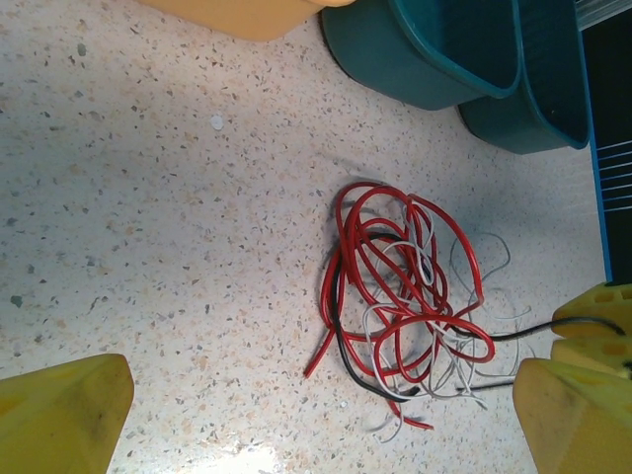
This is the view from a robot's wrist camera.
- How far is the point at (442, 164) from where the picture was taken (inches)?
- Roughly 13.0 in from the viewpoint.
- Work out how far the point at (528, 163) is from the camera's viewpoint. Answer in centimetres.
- Depth: 45.1 cm.
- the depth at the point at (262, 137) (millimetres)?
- Maybe 214 mm.
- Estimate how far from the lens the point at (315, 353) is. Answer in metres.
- The point at (315, 353) sits about 0.219 m away.
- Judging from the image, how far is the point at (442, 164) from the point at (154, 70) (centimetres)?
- It's about 23.9 cm.
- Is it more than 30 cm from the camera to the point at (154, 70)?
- No.
